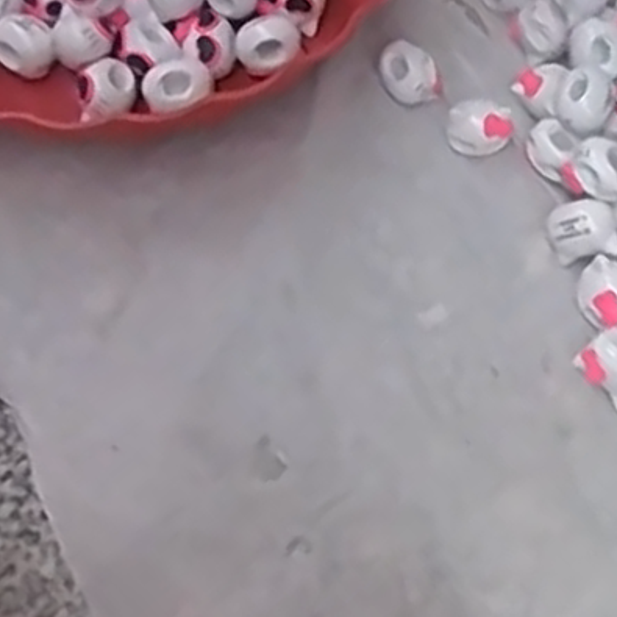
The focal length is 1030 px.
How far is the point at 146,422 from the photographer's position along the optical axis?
0.36 meters

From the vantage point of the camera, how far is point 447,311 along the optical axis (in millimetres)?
379

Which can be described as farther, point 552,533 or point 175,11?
point 175,11

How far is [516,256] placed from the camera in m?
0.39

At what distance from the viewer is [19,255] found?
0.40m

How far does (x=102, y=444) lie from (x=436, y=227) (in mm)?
141

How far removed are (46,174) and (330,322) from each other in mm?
125

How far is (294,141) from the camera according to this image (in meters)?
0.40

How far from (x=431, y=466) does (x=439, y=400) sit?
0.075 feet

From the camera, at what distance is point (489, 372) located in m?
0.37

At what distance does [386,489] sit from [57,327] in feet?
0.43

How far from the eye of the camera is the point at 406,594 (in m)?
0.35

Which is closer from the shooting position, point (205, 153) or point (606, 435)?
point (606, 435)

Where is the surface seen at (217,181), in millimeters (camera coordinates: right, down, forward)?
(-34, -49, 399)

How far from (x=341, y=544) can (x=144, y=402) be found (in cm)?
8.1

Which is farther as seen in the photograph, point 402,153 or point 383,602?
point 402,153

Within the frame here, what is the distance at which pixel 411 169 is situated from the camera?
1.306ft

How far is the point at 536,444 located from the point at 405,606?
0.225 ft

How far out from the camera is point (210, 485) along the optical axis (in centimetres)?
35.6

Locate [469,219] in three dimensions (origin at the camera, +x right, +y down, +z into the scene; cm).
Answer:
(6.2, -3.4, 39.4)

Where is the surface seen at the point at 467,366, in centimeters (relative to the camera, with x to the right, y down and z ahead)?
(5.7, 2.1, 37.1)
